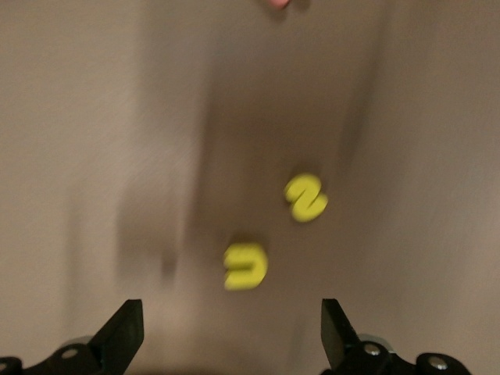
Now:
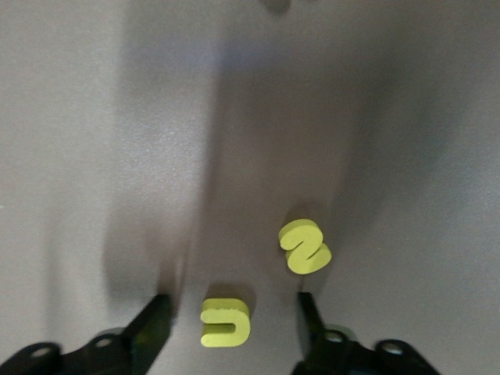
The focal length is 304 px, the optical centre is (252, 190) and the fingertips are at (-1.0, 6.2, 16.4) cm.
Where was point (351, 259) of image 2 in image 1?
[342, 206]
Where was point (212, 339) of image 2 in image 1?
[234, 281]
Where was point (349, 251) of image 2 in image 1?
[343, 198]
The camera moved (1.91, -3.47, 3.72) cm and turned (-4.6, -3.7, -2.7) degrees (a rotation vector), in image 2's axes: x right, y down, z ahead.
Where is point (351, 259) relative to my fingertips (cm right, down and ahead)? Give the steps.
Match in image 1: (342, 206)
Lens distortion: small
Corrected for the turn = (342, 206) rotated by (4.6, 3.7, 2.7) degrees = (363, 186)
Parallax in y = 186 - 259 = -73 px
Pixels from centre = 186 - 190 = -4 px
Depth = (focal length · move down - pixels from centre · move ahead) / parallax = (304 · (-3.47) - (-4) · 3.72) / (-73) = (-1054.88 - (-14.88)) / (-73) = -1040 / (-73) = 14.2 cm
Right of the camera = (x - centre x) · depth / focal length = (351 - 252) · 14.2 / 304 = 4.6 cm
Down from the camera = (y - centre y) · depth / focal length = (259 - 190) · 14.2 / 304 = 3.2 cm
From the fingertips = (right, down, depth) - fingertips = (4.6, 3.2, 14.2) - (-1.0, 6.2, 16.4) = (5.6, -3.0, -2.2) cm
Would closing now pinch that exact spot? no
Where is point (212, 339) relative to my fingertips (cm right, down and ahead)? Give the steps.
Match in image 1: (234, 281)
Lens distortion: small
Corrected for the turn = (234, 281) rotated by (4.6, 3.7, 2.7) degrees = (250, 254)
Parallax in y = 254 - 339 = -85 px
Pixels from centre = 254 - 190 = 64 px
Depth = (focal length · move down - pixels from centre · move ahead) / parallax = (304 · (-3.47) - 64 · 3.72) / (-85) = (-1054.88 - 238.08) / (-85) = -1292.96 / (-85) = 15.2 cm
Right of the camera = (x - centre x) · depth / focal length = (212 - 252) · 15.2 / 304 = -2.0 cm
Down from the camera = (y - centre y) · depth / focal length = (339 - 190) · 15.2 / 304 = 7.4 cm
From the fingertips = (right, down, depth) - fingertips = (-2.0, 7.4, 15.2) - (-1.0, 6.2, 16.4) = (-1.0, 1.2, -1.2) cm
Would closing now pinch that exact spot? maybe
